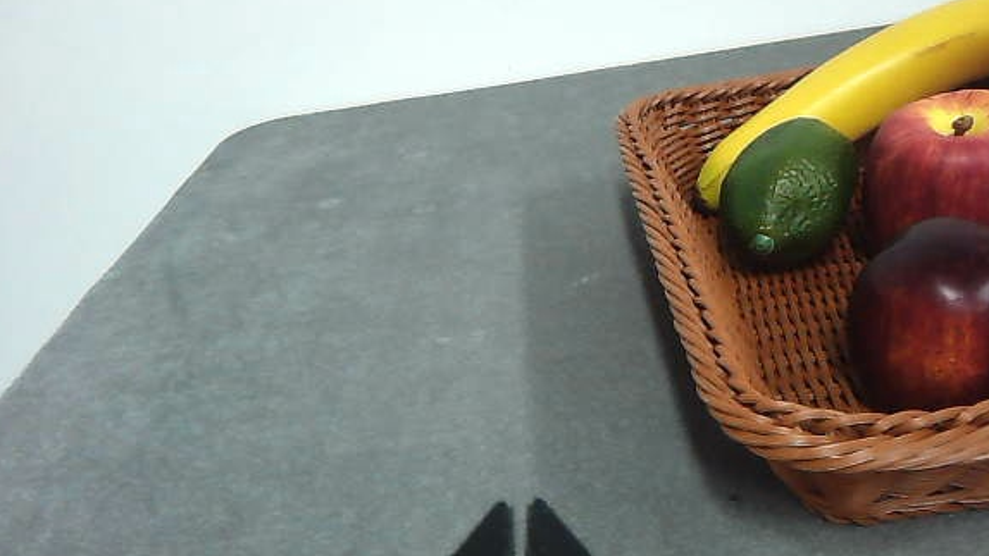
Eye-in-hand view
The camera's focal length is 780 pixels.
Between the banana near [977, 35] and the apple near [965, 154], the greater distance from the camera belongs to the banana.
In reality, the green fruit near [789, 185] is 0.054 m wide.
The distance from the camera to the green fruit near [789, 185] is 0.335 m.
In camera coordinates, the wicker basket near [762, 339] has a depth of 0.325 m.
